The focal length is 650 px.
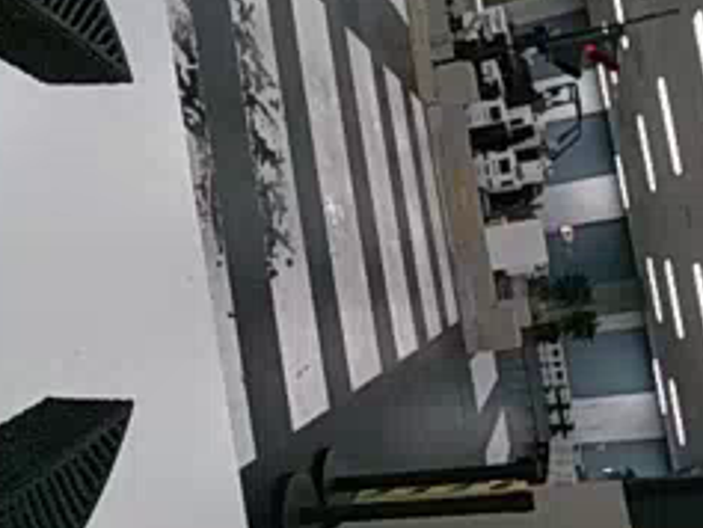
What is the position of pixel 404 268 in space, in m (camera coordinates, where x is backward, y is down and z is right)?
(-4.709, 0.028, 0.389)

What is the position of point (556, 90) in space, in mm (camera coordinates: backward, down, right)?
(-11791, -3233, 3800)

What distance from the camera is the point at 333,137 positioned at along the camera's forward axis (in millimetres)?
3634

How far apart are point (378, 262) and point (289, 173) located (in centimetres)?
131.3

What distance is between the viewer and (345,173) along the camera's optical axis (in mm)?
3727

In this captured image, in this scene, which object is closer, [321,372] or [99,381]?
[99,381]

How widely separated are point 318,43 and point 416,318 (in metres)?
2.13

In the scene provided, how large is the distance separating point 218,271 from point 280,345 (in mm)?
505

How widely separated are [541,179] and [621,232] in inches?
212.05

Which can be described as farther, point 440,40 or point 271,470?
point 440,40

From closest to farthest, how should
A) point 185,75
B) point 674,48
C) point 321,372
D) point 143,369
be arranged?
point 143,369, point 185,75, point 321,372, point 674,48

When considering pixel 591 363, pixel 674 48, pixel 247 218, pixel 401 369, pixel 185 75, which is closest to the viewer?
pixel 185 75

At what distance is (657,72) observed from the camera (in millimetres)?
8223

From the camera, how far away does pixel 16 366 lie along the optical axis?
1.538 feet

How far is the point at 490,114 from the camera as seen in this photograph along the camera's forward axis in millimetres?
9158

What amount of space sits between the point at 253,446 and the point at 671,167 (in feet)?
26.20

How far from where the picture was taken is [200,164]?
2.22 meters

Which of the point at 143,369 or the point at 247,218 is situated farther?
the point at 247,218

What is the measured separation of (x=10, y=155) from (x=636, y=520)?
4.856 feet

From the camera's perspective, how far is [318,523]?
2.43 metres

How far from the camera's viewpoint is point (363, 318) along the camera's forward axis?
3.63 meters

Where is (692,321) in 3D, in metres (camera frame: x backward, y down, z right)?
(-8.850, 0.794, 4.707)

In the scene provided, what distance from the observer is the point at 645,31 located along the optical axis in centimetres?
846.4
